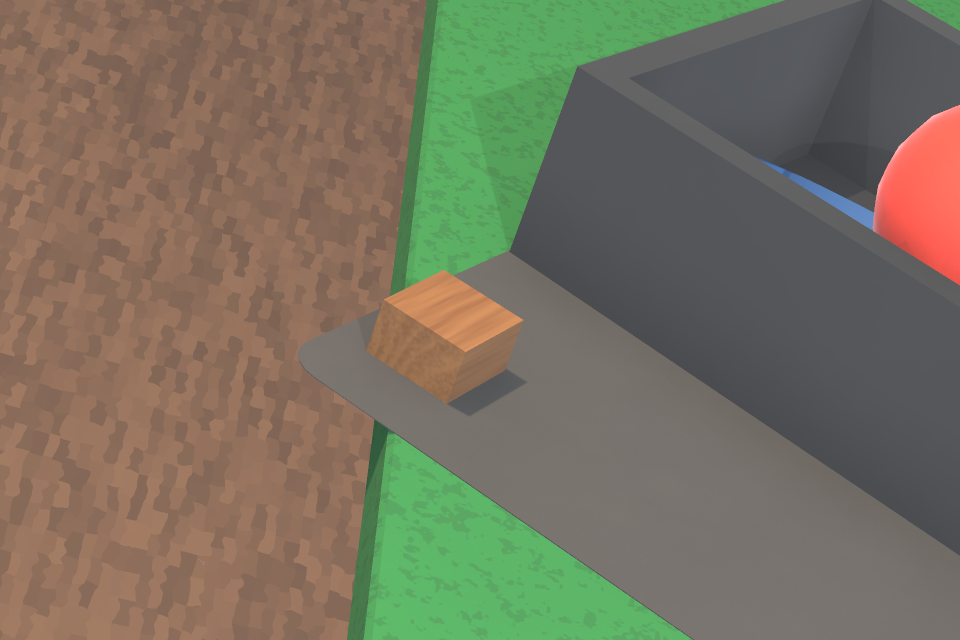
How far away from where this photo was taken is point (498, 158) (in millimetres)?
1008

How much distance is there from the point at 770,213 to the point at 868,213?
157 mm

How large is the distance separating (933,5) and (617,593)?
22.00 inches

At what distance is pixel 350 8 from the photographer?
258.1 centimetres

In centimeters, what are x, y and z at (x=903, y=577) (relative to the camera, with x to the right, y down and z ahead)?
(13.2, 8.0, 85.1)

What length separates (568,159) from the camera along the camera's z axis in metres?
0.93

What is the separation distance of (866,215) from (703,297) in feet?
0.48

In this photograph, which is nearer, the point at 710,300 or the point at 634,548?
the point at 634,548

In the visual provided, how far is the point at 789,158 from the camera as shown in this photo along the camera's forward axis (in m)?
1.07

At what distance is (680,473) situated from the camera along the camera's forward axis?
86.2 centimetres

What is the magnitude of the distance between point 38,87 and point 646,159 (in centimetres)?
143.0

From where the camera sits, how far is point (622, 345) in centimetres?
91.9

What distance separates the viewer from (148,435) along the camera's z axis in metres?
1.90

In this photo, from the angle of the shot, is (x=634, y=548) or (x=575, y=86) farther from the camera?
(x=575, y=86)

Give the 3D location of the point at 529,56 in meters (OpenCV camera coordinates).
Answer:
(0.020, -0.106, 1.092)

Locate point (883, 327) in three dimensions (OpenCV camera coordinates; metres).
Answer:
(0.129, 0.002, 0.868)

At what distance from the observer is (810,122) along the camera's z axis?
3.512ft

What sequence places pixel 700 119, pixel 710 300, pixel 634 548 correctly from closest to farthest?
1. pixel 634 548
2. pixel 710 300
3. pixel 700 119

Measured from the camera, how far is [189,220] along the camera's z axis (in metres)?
2.16

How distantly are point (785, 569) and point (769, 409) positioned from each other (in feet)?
0.27

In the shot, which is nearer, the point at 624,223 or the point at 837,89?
the point at 624,223

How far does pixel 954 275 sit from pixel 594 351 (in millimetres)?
123

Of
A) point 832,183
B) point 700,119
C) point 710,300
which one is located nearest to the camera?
point 710,300
